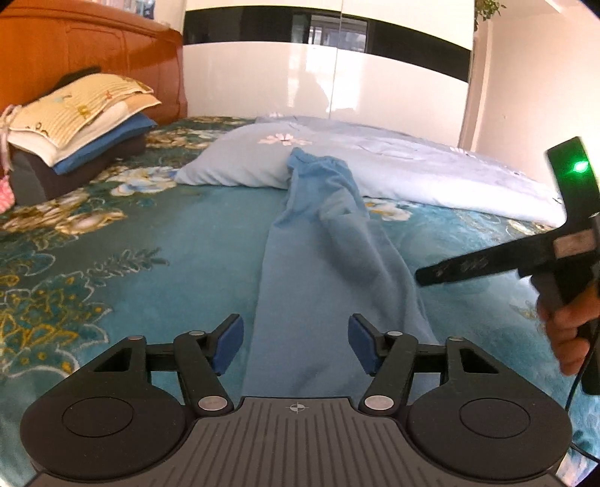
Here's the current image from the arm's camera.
Where along the depth axis is the pale floral quilt located at (x=413, y=169), counting from the camera (cm)?

The pale floral quilt located at (x=413, y=169) sits 53.8cm from the camera.

What depth would a depth sensor at the camera report for the bed located at (x=150, y=244) (cm)?

The distance between the camera and the bed located at (x=150, y=244) comes out to 31.5cm.

Which is closer to where the photo was taken from, the blue trousers located at (x=319, y=262) or pixel (x=281, y=106)?

In this photo, of the blue trousers located at (x=319, y=262) and pixel (x=281, y=106), the one closer to the camera is the blue trousers located at (x=319, y=262).

What's the z-distance of pixel (x=114, y=251) from the camera (cm)?

The depth of pixel (x=114, y=251) is 29.2cm.

camera to pixel (x=509, y=333) distance pls
Answer in cm.

The range from the camera to pixel (x=509, y=333) is 22.1cm.

Between pixel (x=200, y=327) and pixel (x=331, y=385), which is at greater depth?

Looking at pixel (x=200, y=327) and pixel (x=331, y=385), the one further back is pixel (x=200, y=327).

Guess how far pixel (x=450, y=237) is from the lens. Answer in cm.

Seen from the camera, pixel (x=450, y=237) lies at a depth of 40.8cm.

